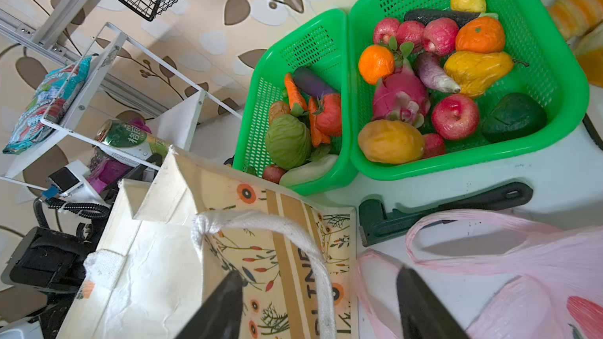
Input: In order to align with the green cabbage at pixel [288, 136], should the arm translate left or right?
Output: Left.
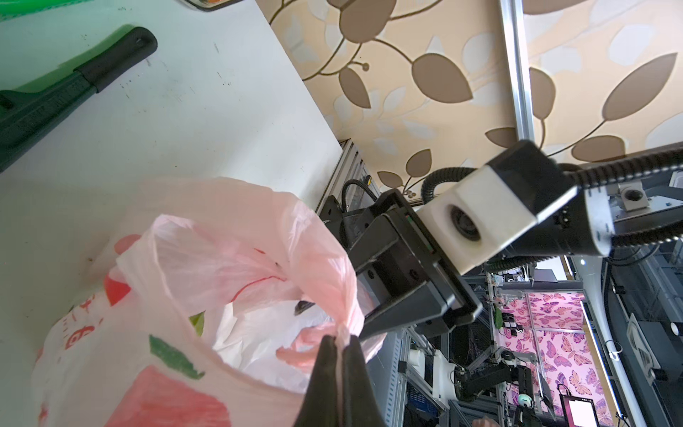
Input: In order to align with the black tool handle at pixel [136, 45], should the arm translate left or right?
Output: Left.
